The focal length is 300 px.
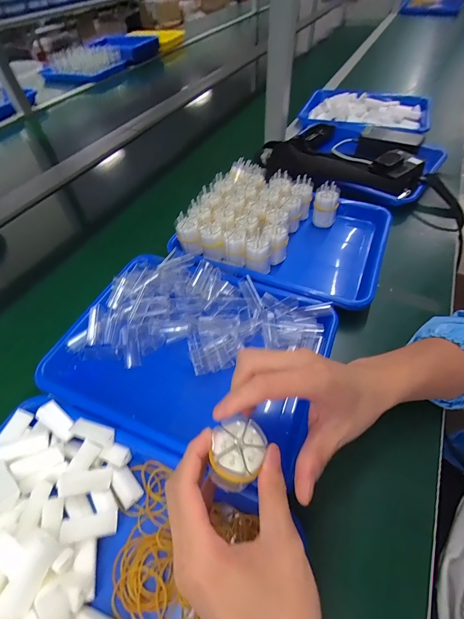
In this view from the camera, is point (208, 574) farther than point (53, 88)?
No

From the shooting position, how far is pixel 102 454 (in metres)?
0.308

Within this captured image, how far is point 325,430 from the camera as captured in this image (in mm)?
227

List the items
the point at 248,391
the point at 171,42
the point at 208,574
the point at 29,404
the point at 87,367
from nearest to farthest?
the point at 208,574 → the point at 248,391 → the point at 29,404 → the point at 87,367 → the point at 171,42

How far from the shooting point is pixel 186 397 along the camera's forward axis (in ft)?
1.254

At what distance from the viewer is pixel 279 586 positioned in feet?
0.569

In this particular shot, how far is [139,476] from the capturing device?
12.16 inches

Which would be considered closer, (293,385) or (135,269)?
(293,385)

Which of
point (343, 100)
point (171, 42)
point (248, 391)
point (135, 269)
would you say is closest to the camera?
point (248, 391)

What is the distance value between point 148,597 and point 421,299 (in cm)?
47.5

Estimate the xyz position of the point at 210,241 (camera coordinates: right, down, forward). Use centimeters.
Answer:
(-3.3, -10.4, 46.1)

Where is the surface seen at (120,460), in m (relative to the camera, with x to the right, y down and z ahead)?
(-0.114, 0.153, 0.305)

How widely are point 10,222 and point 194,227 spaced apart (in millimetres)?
1285

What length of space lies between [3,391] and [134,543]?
830 mm

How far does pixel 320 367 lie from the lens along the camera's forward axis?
228mm

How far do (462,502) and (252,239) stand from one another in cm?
46.8

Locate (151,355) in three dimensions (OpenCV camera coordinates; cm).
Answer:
(-10.6, 6.1, 39.6)

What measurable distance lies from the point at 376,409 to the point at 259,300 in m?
0.210

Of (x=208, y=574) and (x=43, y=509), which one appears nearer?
(x=208, y=574)

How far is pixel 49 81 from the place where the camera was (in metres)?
1.406

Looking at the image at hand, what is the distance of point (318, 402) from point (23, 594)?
269 mm

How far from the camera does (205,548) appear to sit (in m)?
0.175

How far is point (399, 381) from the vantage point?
273 mm
